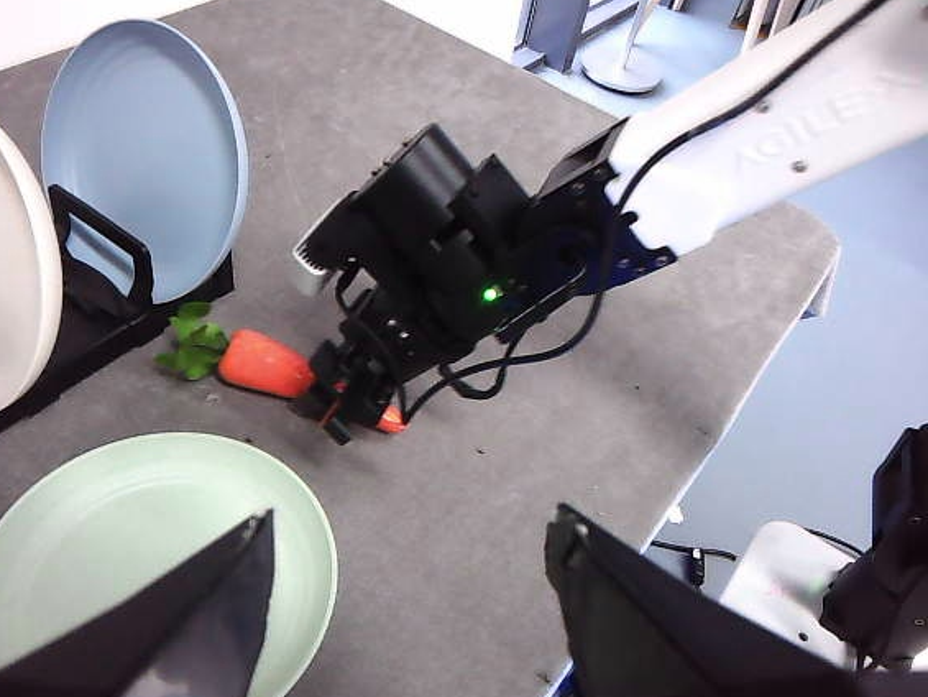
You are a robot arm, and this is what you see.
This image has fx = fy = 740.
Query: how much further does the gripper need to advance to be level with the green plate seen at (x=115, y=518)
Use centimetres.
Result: 29.1 cm
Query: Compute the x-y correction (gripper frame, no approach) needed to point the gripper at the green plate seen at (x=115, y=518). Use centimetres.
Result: Left by 18.6 cm, then down by 17.1 cm
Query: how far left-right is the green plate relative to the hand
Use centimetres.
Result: Left by 18.6 cm
